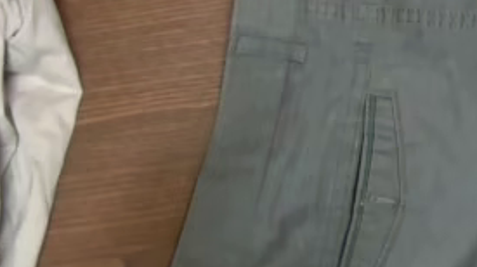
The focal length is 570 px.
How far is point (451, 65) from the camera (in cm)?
36.8
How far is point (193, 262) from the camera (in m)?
0.358
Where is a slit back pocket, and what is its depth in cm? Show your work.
Position in the image: (380, 189)
Edge pixels: (352, 193), (403, 202)
Span in the image = √((403 - 352)² + (202 - 193)²) = 52 px
Physical span ≈ 3.3 cm
Distance from the camera = focal length × physical span / span in the image = 570 × 3.3 / 52 = 36.2 cm
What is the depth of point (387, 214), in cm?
36.2
